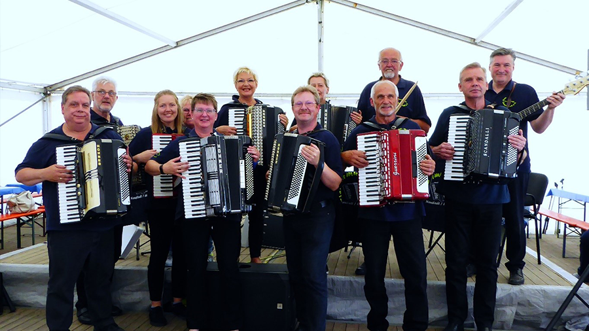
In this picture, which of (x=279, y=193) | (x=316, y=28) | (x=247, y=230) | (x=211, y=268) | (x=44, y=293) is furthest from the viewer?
(x=316, y=28)

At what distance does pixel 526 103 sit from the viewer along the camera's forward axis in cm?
364

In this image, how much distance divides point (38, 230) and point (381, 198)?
799 cm

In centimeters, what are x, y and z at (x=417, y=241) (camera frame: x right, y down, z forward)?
(94, 59, 313)

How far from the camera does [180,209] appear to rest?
3254 mm

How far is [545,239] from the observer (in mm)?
7172

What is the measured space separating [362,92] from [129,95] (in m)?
7.74

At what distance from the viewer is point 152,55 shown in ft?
31.3

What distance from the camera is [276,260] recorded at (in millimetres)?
4762

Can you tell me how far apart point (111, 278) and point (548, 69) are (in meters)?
8.90

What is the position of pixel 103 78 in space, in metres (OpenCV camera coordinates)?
(-1.84, -0.84, 3.94)

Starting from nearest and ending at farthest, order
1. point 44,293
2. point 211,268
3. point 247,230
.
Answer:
point 211,268
point 44,293
point 247,230

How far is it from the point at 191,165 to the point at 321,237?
113 cm

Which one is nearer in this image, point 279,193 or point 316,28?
point 279,193

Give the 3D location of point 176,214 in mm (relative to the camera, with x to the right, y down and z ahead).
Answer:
(-958, 401, 3303)

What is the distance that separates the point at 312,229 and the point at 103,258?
1.67m

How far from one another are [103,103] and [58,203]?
1216 millimetres

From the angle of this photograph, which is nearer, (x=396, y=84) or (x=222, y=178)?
(x=222, y=178)

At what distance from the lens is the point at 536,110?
347cm

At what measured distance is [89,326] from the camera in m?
3.87

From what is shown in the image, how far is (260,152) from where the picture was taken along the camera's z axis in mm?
3582

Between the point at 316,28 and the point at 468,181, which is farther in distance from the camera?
the point at 316,28

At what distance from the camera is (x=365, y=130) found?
3178mm
